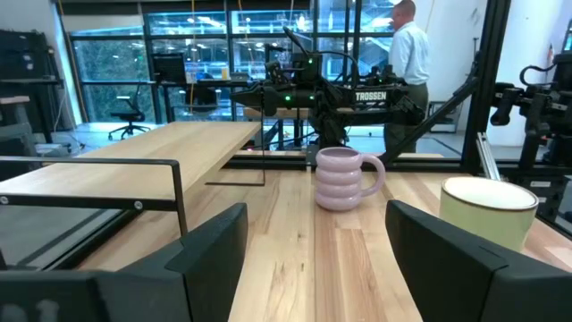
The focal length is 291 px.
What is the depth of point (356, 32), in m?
3.96
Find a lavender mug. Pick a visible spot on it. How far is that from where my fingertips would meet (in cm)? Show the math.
Where the fingertips would meet: at (316, 214), depth ≈ 11.0 cm
Lavender mug: at (344, 177), depth ≈ 52.3 cm
Ahead = object depth − fingertip depth = 52.3 − 11.0 = 41.3 cm
Right of the fingertips ≈ 9.0 cm
Down from the fingertips ≈ 0.5 cm
Total distance = √(ahead² + right² + down²) = √(41.3² + 9.0² + 0.5²) = 42.3 cm
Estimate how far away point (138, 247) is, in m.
0.43
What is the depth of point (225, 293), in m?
0.08
